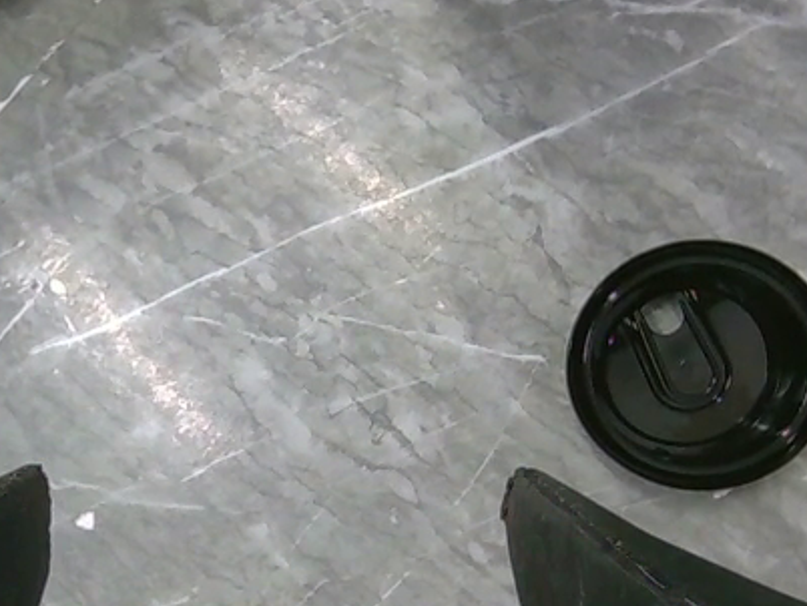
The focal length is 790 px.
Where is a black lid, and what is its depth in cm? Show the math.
Pixel: (703, 362)
Endpoints: (702, 241), (702, 488)
Apparent size = 488 - 241 = 247 px
Real size: about 8.8 cm
Depth = focal length * real size / apparent size = 790 * 8.8 / 247 = 28.1 cm
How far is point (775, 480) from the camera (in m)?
0.294
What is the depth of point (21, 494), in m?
0.133
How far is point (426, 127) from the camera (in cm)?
32.6
